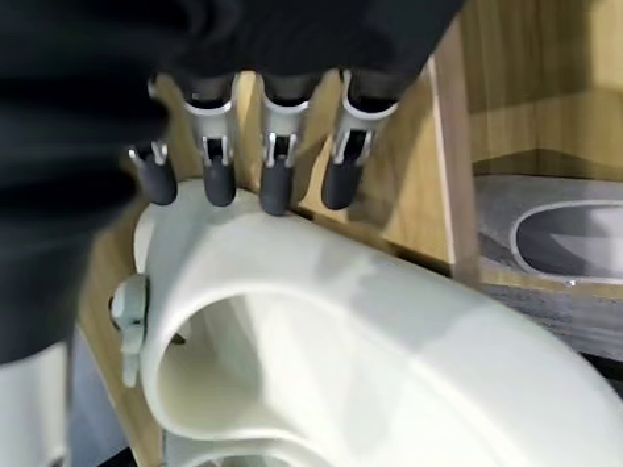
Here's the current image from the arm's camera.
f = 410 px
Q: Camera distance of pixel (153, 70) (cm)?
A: roughly 5.6 cm
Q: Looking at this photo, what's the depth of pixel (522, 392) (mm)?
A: roughly 95 mm
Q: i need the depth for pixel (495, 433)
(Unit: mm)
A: roughly 92 mm
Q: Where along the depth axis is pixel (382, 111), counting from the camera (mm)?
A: roughly 97 mm
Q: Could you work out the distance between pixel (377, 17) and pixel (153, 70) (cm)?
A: roughly 3.6 cm
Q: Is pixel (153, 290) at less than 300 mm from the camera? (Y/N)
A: Y
